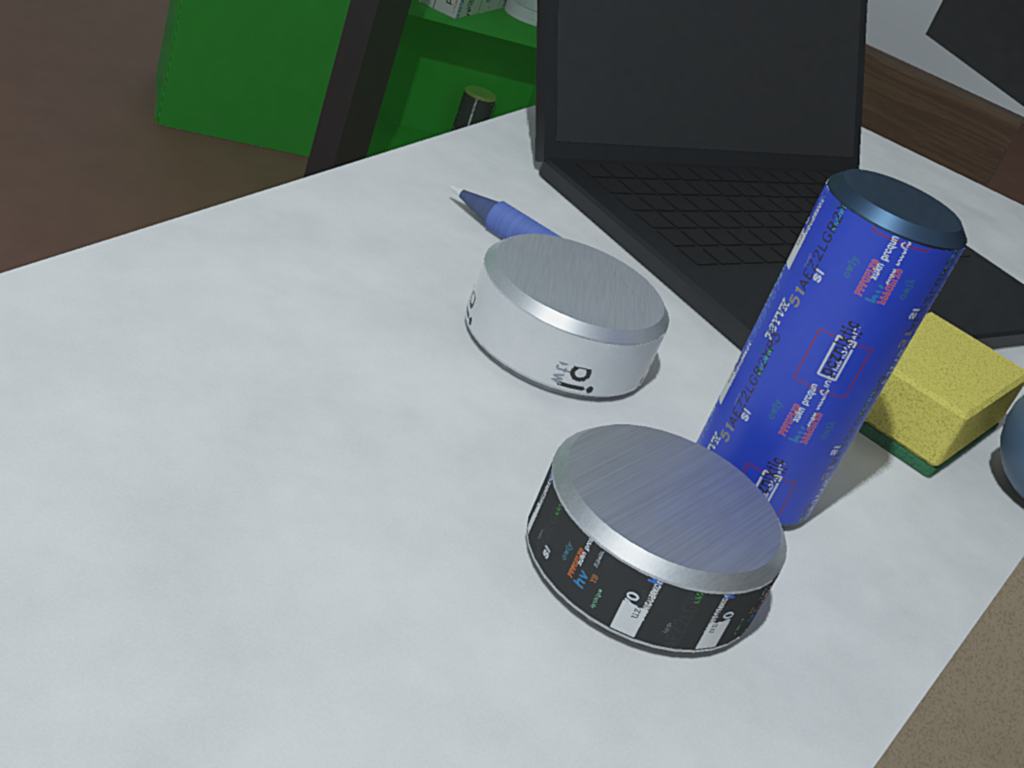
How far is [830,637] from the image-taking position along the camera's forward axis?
442mm

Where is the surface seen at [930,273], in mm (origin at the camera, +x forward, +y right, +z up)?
(428, 144, 38)

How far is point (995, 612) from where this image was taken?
350mm

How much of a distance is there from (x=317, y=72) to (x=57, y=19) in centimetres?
60.7

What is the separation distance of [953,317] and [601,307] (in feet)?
0.955

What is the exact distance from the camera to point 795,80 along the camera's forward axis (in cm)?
84.4

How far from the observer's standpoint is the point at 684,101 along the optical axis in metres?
0.779

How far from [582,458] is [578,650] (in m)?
0.065

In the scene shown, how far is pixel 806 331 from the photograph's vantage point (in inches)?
17.53

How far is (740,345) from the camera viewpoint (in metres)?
0.611

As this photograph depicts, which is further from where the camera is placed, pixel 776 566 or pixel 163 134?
pixel 163 134

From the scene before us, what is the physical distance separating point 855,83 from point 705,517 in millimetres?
567

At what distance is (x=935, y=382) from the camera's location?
1.861ft

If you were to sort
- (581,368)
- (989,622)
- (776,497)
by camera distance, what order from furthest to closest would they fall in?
(581,368), (776,497), (989,622)

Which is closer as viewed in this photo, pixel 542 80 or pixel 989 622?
pixel 989 622

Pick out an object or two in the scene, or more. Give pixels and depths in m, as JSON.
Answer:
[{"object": "sponge", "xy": [941, 397], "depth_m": 0.555}]

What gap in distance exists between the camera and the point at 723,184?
774 mm

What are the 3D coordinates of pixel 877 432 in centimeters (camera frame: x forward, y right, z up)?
(57.6, 16.9, -2.2)
